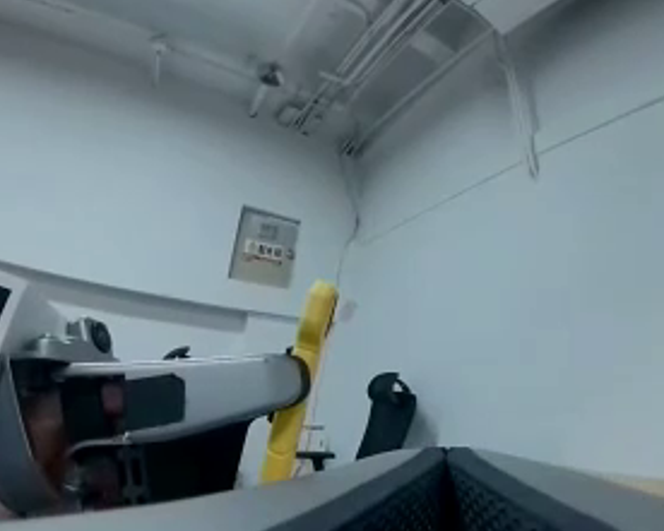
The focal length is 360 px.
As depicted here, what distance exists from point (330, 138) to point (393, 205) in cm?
103.4

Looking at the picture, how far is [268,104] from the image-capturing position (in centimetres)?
296.9

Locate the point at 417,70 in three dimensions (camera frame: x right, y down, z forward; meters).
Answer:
(0.565, -1.467, 2.496)

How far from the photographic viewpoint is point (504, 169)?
1692 millimetres

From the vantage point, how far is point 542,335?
1292 millimetres

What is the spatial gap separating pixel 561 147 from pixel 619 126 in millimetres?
292

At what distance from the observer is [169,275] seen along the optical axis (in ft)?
8.280

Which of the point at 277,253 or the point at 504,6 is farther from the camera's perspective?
the point at 277,253

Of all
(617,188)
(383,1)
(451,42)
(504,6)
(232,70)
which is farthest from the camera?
(232,70)

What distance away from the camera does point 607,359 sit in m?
1.009

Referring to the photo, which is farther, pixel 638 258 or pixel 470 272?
pixel 470 272

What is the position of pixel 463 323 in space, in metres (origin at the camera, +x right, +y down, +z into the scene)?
(0.651, 0.297, 1.743)

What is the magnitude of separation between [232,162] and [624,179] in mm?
2635

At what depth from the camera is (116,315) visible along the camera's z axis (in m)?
2.415

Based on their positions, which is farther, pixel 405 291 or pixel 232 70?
pixel 232 70

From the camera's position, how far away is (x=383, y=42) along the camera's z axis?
7.069ft

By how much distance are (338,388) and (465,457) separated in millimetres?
2912

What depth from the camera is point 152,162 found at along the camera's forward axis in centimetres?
261.9

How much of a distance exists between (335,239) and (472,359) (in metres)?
1.698

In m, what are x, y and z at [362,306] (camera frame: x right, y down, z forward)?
(0.218, 0.307, 2.756)

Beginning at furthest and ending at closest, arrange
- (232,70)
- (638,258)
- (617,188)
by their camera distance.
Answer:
(232,70) > (617,188) > (638,258)

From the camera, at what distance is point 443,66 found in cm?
214.4

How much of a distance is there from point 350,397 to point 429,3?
269.5cm
